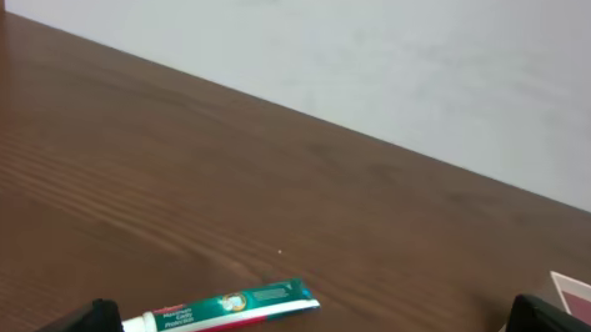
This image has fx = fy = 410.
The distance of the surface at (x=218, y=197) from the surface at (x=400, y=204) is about 216 millimeters.
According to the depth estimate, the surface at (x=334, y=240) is 388 millimeters from the camera.
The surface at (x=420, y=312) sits 339 millimeters from the camera.
